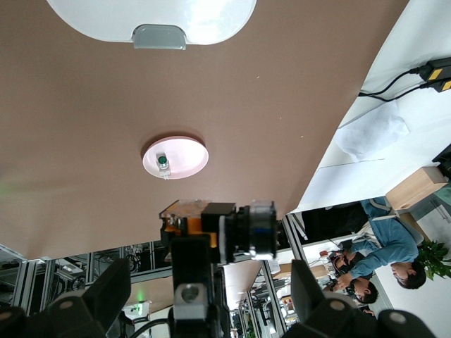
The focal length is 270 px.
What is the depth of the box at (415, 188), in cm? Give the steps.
Physical size ≈ 11.9 cm
Edge pixels: (408, 177), (422, 198)
Size in the image = sqrt((422 - 408)^2 + (198 - 177)^2) = 25 px
Depth = focal length * physical size / size in the image = 270 * 11.9 / 25 = 128.5 cm
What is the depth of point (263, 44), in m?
0.547
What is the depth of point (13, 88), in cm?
51.0
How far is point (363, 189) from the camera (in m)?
1.279
